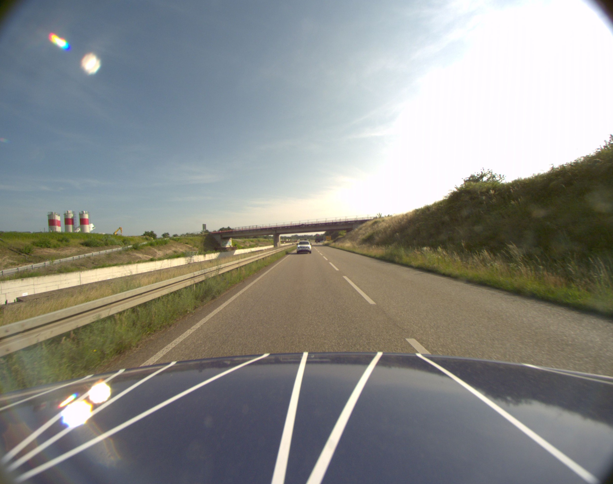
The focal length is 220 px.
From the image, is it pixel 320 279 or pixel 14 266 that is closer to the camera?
pixel 320 279

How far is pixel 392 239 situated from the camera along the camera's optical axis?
87.6 ft

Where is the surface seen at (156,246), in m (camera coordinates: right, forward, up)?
(-45.71, 66.76, -1.46)

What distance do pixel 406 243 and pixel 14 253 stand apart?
209 ft

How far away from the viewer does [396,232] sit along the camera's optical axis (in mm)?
29062

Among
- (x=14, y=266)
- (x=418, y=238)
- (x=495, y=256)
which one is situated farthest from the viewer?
(x=14, y=266)

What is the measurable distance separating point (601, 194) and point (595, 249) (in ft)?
13.3

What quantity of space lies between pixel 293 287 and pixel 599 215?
41.0 ft

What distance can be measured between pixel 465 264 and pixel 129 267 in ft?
157

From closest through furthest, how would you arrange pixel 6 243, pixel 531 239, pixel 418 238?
pixel 531 239, pixel 418 238, pixel 6 243

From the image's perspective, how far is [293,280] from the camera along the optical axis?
9.28 meters

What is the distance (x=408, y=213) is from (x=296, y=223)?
4880 cm

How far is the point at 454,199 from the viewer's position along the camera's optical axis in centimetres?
2076

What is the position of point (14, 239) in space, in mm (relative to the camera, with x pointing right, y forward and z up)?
(-55988, 42027, 404)

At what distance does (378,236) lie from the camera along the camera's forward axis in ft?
106

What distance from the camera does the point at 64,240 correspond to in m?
50.2

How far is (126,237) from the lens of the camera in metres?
69.6

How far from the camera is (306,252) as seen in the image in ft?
85.8

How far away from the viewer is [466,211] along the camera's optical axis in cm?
1782

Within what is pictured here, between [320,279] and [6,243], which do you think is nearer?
[320,279]

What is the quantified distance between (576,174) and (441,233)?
305 inches

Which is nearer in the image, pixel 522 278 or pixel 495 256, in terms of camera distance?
pixel 522 278

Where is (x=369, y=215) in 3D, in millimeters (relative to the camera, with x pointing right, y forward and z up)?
(18622, 64862, 7782)
